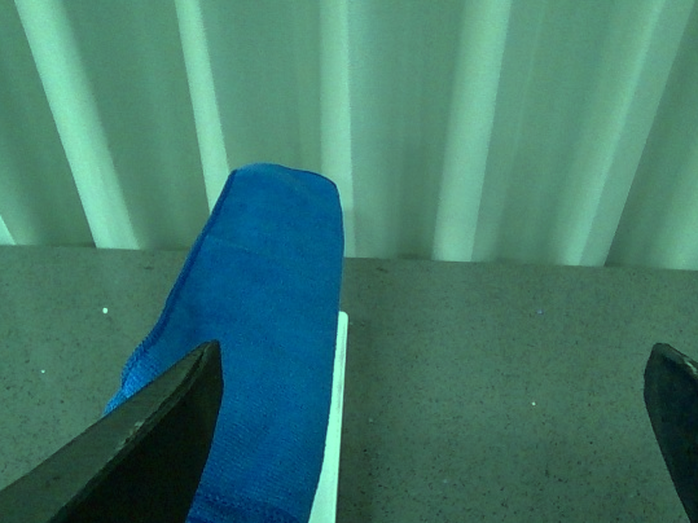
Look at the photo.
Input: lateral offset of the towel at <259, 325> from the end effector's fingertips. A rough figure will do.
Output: Left 84 mm
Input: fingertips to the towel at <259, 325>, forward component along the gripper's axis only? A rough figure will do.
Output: 176 mm
